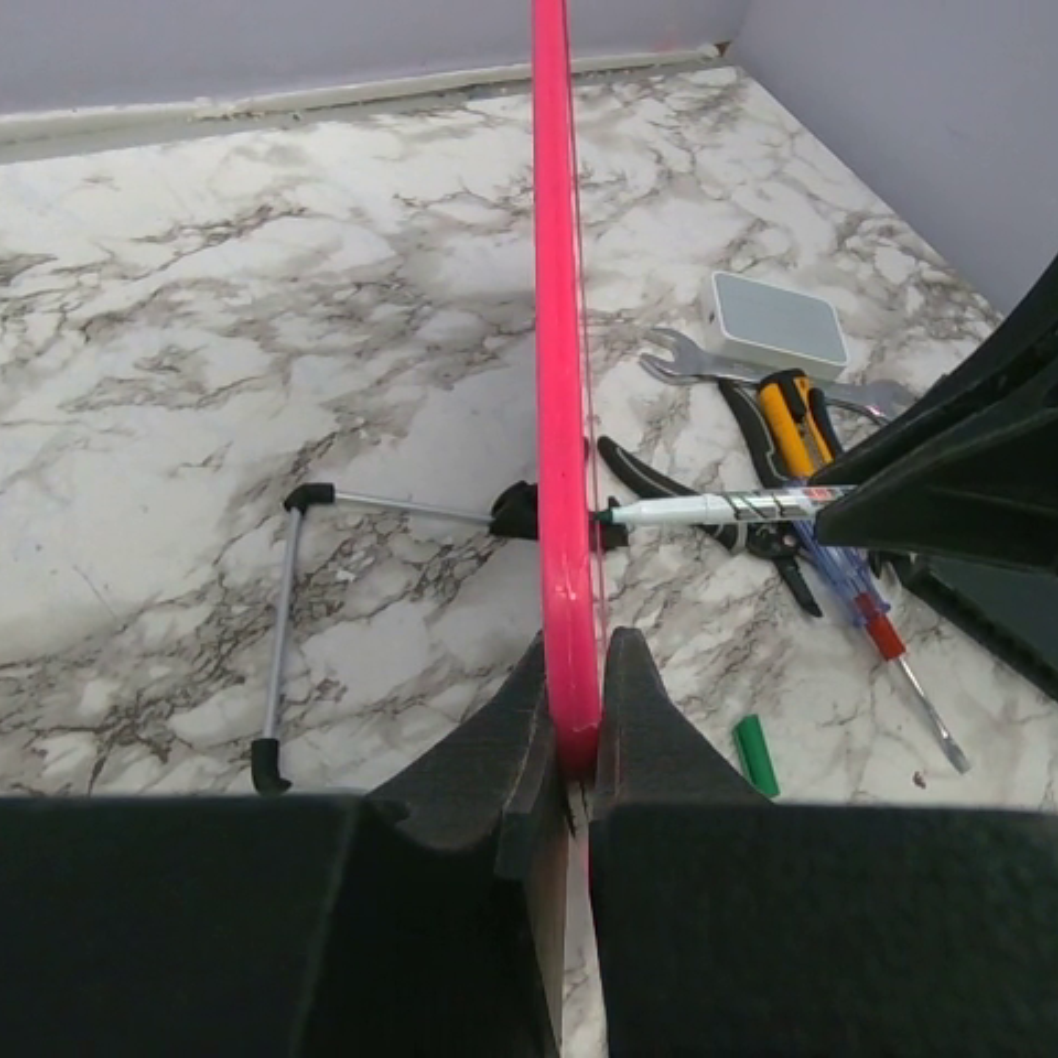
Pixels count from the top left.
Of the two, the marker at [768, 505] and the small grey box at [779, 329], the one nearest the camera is the marker.
